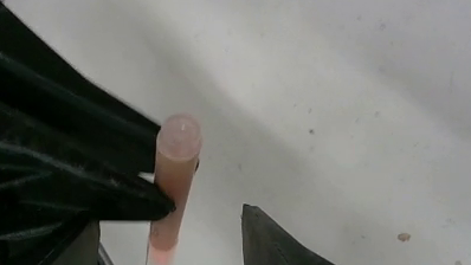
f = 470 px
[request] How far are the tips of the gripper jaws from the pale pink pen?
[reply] About 0.039 m
